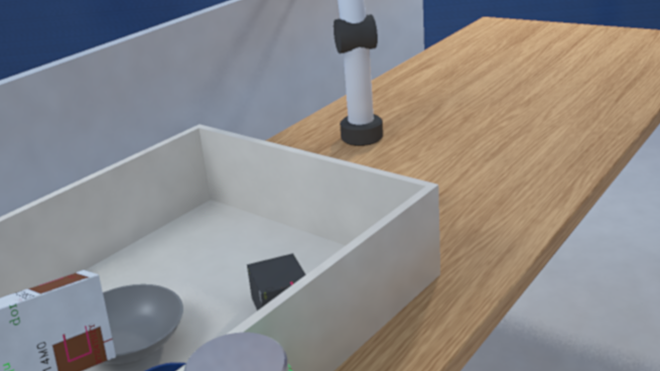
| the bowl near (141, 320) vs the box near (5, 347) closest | box |
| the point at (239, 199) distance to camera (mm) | 1088 |
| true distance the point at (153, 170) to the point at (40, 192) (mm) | 267 |
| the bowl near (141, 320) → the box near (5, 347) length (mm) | 204 |
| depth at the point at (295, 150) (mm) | 979 |
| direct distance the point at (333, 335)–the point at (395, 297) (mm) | 111 |
